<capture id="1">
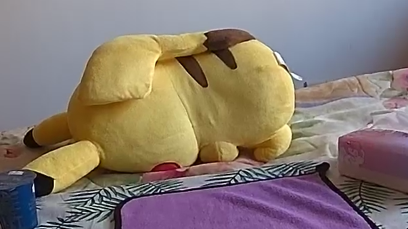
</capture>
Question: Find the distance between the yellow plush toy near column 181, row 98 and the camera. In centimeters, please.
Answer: 80.0

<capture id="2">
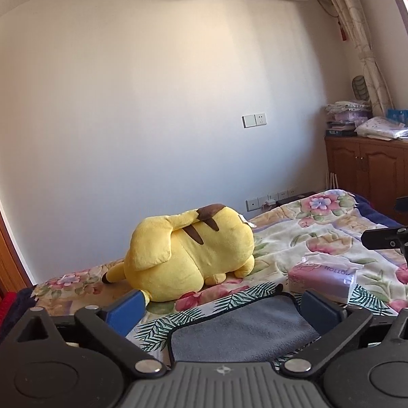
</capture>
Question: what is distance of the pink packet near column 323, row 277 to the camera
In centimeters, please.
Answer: 53.2

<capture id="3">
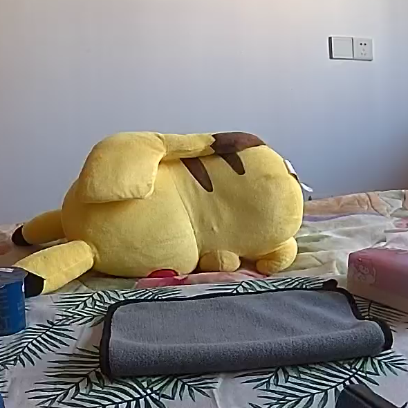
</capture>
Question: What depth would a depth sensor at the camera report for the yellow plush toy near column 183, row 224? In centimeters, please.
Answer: 78.4

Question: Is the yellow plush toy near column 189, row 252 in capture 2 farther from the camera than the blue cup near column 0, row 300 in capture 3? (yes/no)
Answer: yes

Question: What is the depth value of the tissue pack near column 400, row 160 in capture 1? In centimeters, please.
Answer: 57.1

